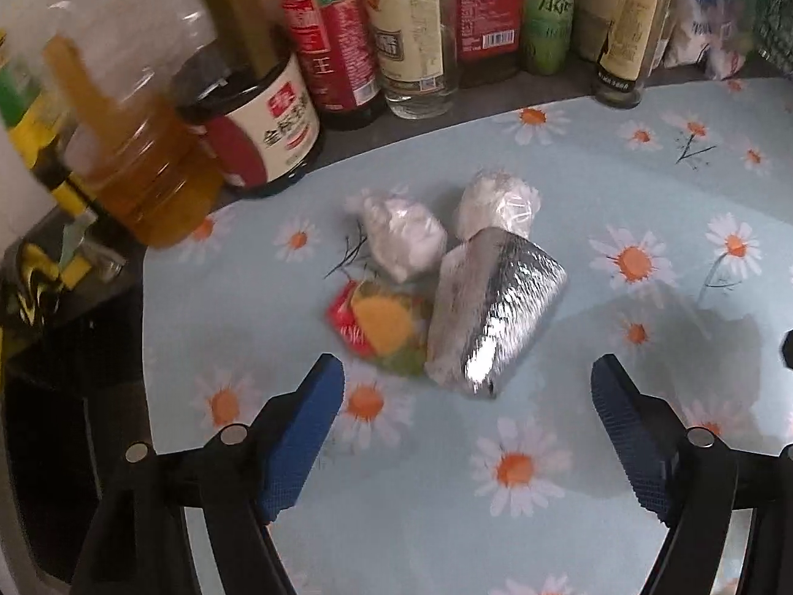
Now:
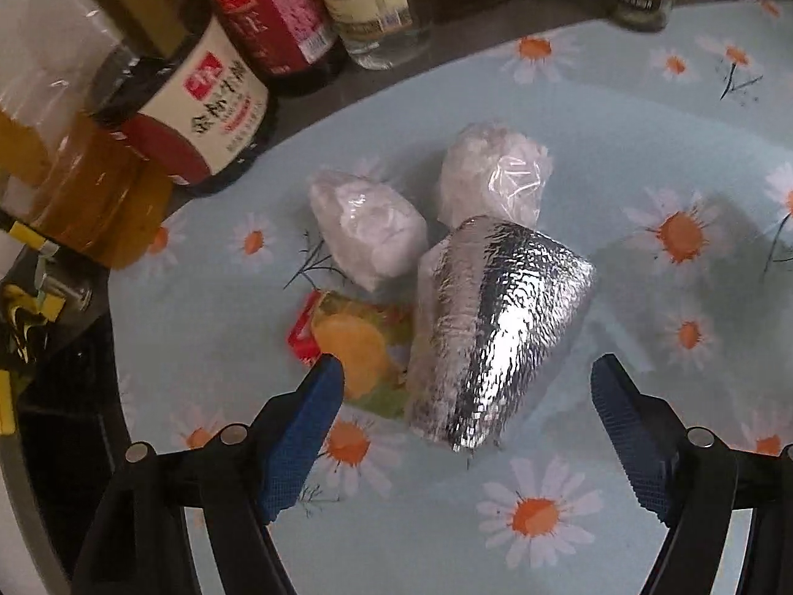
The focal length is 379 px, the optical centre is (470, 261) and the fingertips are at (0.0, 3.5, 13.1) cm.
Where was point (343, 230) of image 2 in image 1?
[390, 231]
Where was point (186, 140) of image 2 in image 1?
[256, 148]
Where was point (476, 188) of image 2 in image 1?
[486, 213]
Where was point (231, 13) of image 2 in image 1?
[306, 53]
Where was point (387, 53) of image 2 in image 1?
[417, 108]
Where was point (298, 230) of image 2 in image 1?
[339, 235]
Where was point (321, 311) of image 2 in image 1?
[359, 293]
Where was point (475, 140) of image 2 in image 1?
[487, 180]
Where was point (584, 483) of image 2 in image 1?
[555, 442]
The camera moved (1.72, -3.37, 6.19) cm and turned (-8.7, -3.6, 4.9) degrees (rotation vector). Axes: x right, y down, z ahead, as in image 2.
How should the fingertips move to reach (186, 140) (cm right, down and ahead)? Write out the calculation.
In image 1: (256, 148)
Lens distortion: too large to triangulate
Estimated depth ≈ 16.6 cm
Right of the camera ≈ -16.5 cm
Down from the camera ≈ -7.1 cm
From the fingertips = (right, down, depth) - fingertips = (-16.5, -7.1, 16.6) - (0.0, 3.5, 13.1) = (-16.5, -10.6, 3.5) cm
Between the fingers? no
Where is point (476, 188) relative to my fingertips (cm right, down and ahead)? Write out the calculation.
In image 1: (486, 213)
Lens distortion: small
Corrected for the turn = (486, 213) rotated by (8.7, 3.6, -4.9) degrees = (504, 150)
Disparity in y = 150 - 188 = -38 px
Pixels from centre = 150 - 261 = -111 px
Depth = (focal length · move down - pixels from centre · move ahead) / disparity = (379 · (-3.37) - (-111) · 6.19) / (-38) = (-1277.23 - (-687.09)) / (-38) = -590.14 / (-38) = 15.5 cm
Right of the camera = (x - centre x) · depth / focal length = (476 - 470) · 15.5 / 379 = 0.2 cm
Down from the camera = (y - centre y) · depth / focal length = (188 - 261) · 15.5 / 379 = -3.0 cm
From the fingertips = (right, down, depth) - fingertips = (0.2, -3.0, 15.5) - (0.0, 3.5, 13.1) = (0.2, -6.5, 2.4) cm
Between the fingers? no
